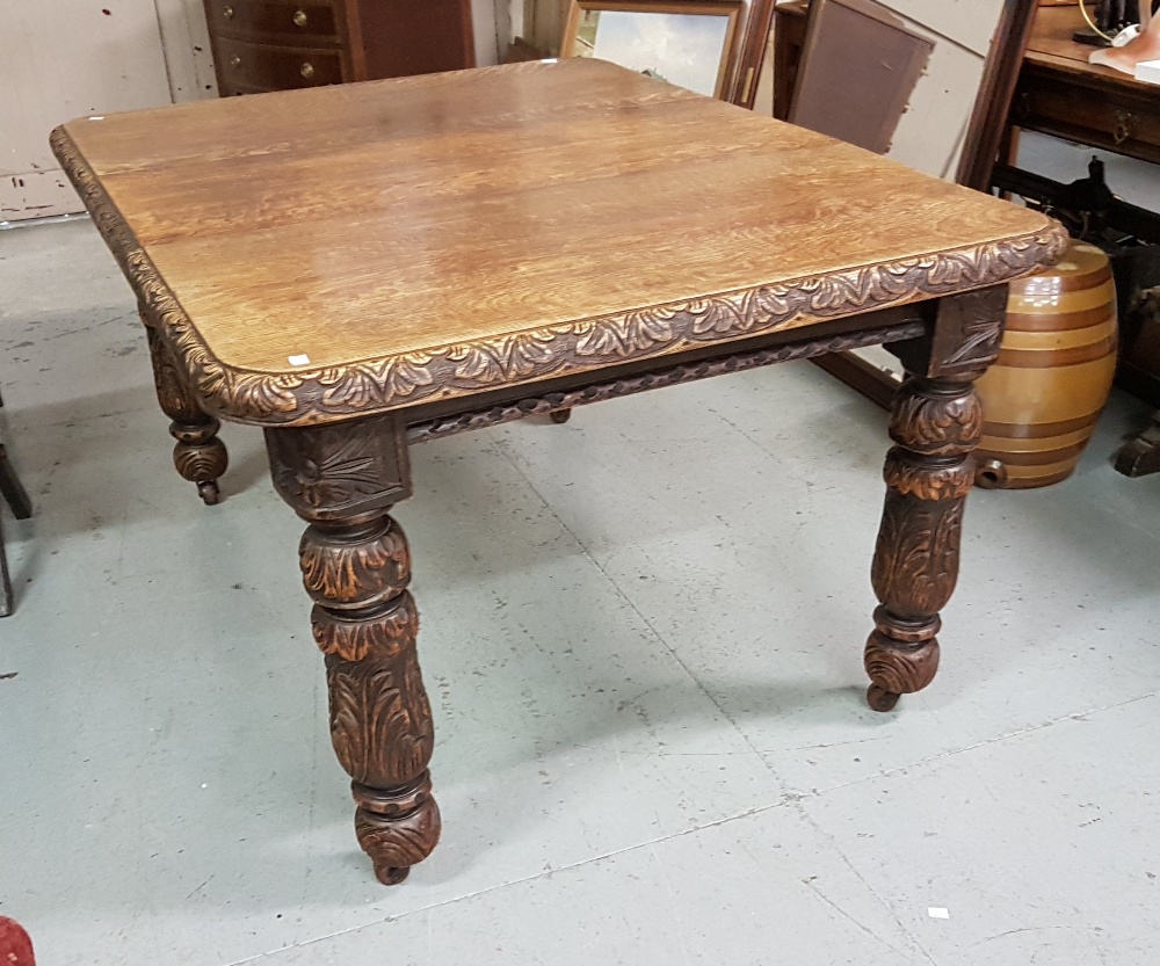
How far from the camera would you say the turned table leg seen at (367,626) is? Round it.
7 ft.

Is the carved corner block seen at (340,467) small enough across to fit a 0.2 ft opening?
No.

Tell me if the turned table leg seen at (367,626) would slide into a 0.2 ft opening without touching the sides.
No.

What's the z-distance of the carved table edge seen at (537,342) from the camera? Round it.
7 ft.

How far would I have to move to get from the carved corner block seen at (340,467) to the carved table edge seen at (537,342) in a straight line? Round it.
1 ft.

